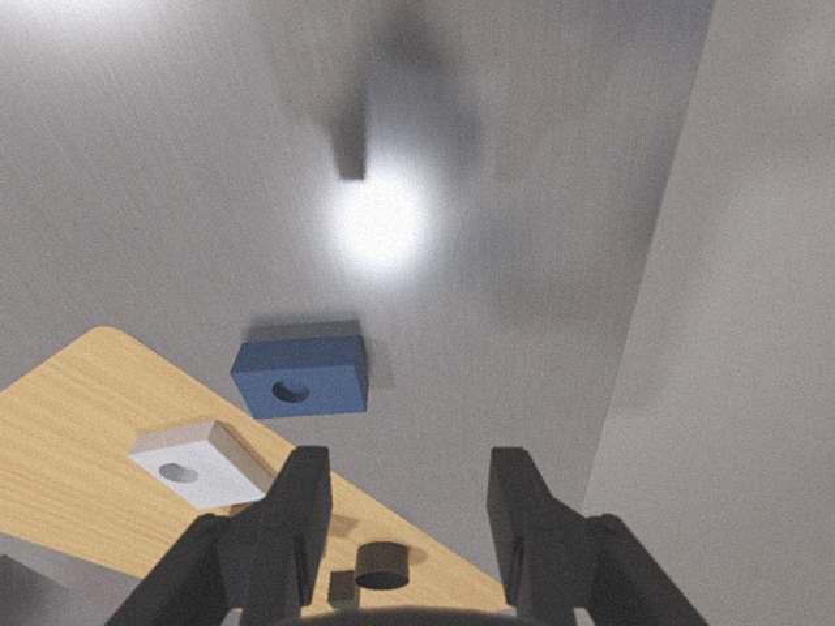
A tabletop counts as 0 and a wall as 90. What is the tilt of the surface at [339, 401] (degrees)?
0
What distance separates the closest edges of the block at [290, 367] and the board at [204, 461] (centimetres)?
4.5
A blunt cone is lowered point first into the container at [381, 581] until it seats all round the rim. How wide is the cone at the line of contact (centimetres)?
4.6
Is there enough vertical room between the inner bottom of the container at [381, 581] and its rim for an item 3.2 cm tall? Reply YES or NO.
NO
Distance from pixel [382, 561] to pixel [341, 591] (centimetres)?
7.9
